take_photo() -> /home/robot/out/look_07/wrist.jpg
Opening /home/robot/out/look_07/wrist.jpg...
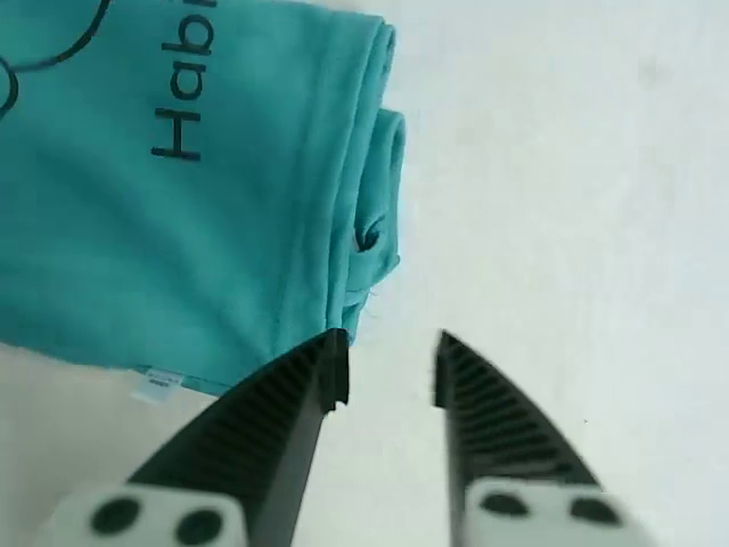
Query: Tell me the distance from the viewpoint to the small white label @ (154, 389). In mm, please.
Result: 222
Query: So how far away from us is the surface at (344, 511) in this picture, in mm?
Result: 230
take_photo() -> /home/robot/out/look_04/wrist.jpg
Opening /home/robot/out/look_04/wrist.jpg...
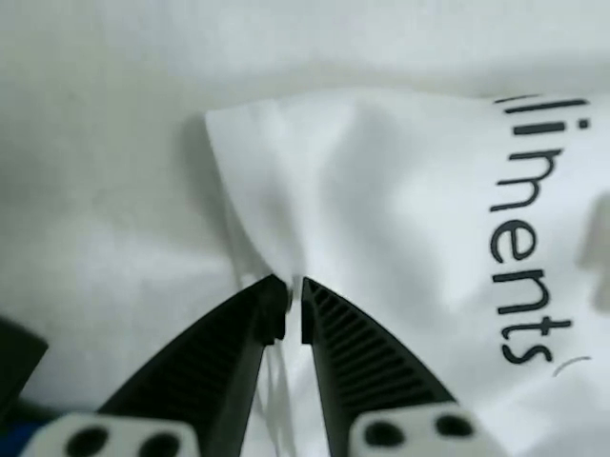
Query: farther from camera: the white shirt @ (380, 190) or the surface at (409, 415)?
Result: white shirt @ (380, 190)
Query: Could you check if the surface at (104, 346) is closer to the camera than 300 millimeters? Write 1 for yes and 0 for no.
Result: 1
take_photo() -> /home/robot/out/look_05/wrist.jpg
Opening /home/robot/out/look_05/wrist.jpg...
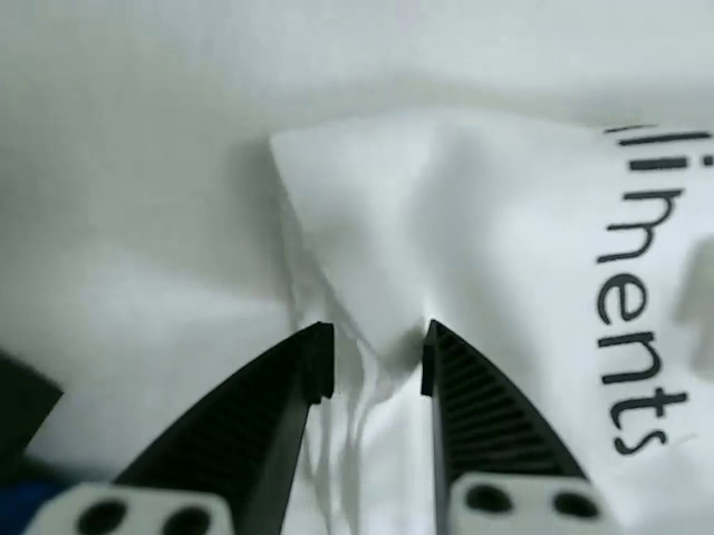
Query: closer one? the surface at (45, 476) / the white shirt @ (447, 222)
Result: white shirt @ (447, 222)
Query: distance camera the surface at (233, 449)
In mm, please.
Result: 88
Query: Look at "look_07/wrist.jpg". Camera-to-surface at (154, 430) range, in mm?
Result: 226
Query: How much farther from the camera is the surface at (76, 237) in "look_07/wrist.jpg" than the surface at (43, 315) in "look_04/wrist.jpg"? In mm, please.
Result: 57
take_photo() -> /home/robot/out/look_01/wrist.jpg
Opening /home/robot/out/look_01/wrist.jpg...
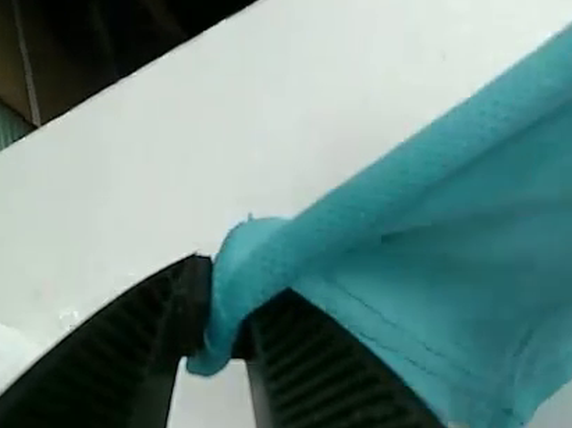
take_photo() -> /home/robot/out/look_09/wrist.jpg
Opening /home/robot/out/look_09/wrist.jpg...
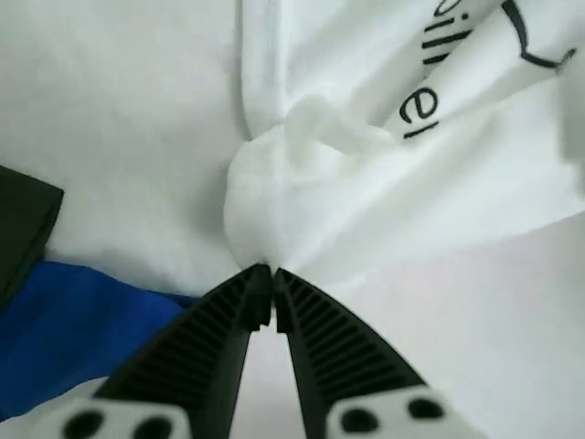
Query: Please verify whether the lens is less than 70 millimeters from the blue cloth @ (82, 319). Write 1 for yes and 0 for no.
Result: 0
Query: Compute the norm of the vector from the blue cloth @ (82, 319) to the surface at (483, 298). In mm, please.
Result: 168
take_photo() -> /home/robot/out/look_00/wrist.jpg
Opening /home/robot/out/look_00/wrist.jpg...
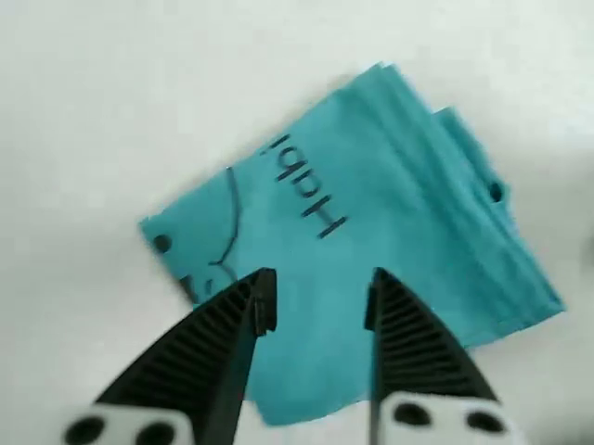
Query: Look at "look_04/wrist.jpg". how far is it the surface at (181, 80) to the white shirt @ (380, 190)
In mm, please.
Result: 66
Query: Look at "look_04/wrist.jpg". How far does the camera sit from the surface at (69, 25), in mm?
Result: 107
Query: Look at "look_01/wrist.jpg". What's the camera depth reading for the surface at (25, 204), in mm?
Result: 487
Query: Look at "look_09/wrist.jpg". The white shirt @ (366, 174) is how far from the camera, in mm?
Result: 144
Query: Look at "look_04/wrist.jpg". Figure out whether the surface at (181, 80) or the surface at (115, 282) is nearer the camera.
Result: surface at (181, 80)
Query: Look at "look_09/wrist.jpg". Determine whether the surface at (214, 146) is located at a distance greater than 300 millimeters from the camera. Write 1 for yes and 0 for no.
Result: 0
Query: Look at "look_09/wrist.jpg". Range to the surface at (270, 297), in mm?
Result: 130
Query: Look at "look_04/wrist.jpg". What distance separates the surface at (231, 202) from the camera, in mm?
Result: 135
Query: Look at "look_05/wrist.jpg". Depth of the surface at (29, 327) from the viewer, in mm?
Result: 136
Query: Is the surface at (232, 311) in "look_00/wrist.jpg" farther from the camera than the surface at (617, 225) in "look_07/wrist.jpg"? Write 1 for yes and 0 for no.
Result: 0
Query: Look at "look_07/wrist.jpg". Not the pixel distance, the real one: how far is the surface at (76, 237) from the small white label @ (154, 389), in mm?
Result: 71
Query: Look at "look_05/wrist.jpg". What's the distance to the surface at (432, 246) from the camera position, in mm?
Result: 137
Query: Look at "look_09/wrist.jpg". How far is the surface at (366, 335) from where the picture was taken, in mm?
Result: 99
